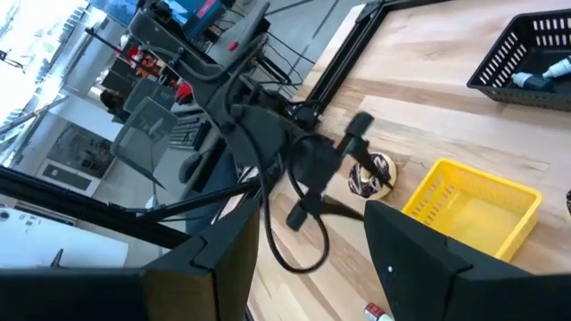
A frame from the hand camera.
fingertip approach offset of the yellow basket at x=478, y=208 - 214 millimetres.
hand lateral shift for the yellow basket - 225 millimetres to the right.
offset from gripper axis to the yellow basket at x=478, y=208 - 225 millimetres to the right; 121 millimetres down.
